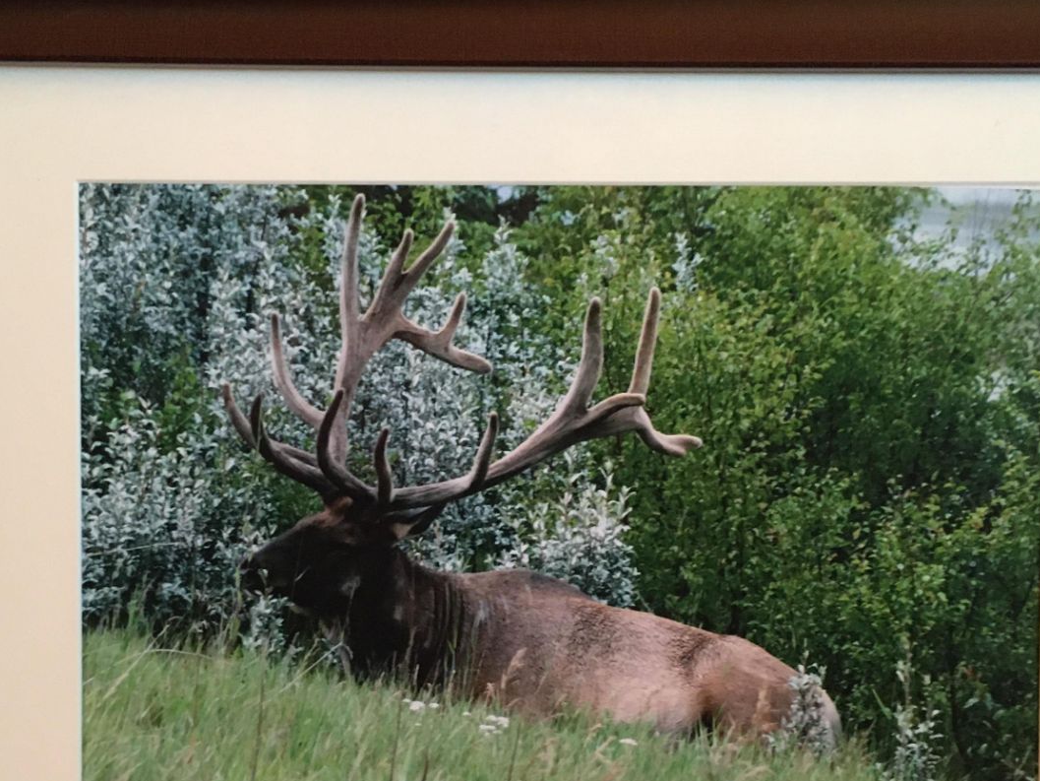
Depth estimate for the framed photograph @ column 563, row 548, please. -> 640 millimeters
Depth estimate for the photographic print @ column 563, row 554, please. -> 640 millimeters
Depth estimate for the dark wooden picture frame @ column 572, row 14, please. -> 626 millimeters
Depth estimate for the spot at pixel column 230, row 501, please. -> 644 millimeters
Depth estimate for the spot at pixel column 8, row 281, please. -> 642 millimeters
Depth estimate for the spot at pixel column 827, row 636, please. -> 638 millimeters
